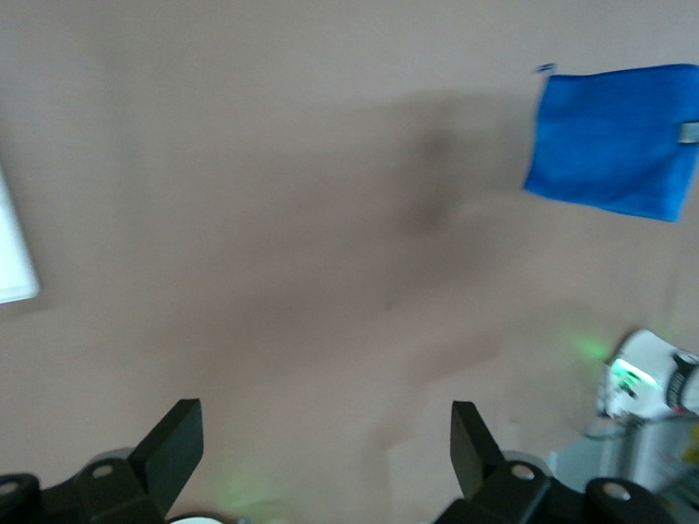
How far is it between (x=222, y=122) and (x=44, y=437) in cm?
44.1

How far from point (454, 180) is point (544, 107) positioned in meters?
0.171

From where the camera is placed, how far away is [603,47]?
72.3 cm

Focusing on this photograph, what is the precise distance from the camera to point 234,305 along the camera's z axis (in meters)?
0.572

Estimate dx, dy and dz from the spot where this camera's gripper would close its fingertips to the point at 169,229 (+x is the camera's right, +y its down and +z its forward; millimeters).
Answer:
(-212, -107, 347)

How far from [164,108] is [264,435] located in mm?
476

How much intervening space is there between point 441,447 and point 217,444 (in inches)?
17.17

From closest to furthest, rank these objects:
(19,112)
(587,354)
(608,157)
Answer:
(19,112)
(608,157)
(587,354)

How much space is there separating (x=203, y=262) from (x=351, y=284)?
21.5 cm

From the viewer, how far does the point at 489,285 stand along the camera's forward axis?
0.762 meters

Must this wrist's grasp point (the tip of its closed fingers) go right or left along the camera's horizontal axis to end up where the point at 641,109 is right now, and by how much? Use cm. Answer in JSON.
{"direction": "right", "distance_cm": 32.0}

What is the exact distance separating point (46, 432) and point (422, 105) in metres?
0.652

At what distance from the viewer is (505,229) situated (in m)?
0.742

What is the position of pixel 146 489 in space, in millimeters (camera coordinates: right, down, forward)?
(-57, 62, 116)

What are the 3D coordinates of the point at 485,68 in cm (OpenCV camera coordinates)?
(20.1, -30.1, 63.7)

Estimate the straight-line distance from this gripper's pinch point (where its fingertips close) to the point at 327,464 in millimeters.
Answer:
616

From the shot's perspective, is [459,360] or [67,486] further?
[459,360]

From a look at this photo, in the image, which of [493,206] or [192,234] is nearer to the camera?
[192,234]

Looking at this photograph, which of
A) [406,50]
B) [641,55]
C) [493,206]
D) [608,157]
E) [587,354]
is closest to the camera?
[608,157]

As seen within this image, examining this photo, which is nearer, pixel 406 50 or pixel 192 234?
pixel 192 234

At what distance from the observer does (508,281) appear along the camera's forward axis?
30.70 inches

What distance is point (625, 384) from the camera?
97.6cm

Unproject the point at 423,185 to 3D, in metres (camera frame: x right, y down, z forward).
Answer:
(0.107, -0.125, 0.646)

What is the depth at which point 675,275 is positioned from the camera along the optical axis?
40.07 inches

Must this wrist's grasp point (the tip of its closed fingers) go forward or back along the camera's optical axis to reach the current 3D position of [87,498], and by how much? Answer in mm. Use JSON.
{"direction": "back", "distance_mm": 66}

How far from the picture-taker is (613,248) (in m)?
0.886

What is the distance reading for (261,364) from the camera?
2.008 feet
